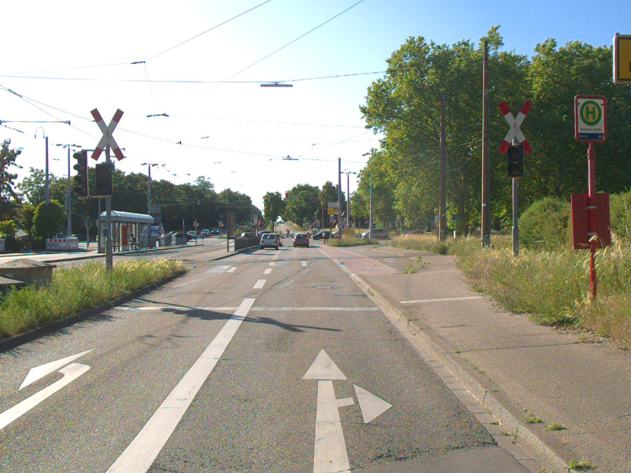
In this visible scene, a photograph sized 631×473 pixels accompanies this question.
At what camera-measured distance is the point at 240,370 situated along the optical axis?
7.51 meters

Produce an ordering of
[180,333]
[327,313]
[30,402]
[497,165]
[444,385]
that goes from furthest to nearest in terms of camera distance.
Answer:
[497,165] → [327,313] → [180,333] → [444,385] → [30,402]

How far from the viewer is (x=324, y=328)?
35.4 feet

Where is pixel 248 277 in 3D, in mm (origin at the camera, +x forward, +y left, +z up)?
(22160, 2152, -1270)

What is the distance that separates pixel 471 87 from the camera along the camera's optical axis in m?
52.6

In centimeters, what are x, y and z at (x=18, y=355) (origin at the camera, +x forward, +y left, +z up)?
(835, 360, -137)

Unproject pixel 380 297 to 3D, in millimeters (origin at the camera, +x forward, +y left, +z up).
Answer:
(15739, -1489, -1329)

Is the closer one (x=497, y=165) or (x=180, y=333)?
(x=180, y=333)

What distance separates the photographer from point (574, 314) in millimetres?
9575

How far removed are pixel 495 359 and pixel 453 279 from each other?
1070 centimetres

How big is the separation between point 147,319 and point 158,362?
406 cm

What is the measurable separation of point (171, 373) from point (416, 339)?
12.6ft

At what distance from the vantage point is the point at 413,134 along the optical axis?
179 feet

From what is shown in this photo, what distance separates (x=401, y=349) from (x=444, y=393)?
254 centimetres

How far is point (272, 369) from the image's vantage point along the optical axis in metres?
7.64

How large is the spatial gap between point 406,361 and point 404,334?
7.53 feet

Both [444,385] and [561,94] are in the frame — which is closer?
[444,385]

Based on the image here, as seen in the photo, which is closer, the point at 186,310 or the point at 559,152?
the point at 186,310

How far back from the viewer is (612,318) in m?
8.41

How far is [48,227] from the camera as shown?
66.1 meters

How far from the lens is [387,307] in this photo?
1376cm

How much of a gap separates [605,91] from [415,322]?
4331 mm

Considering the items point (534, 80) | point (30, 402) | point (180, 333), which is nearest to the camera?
point (30, 402)
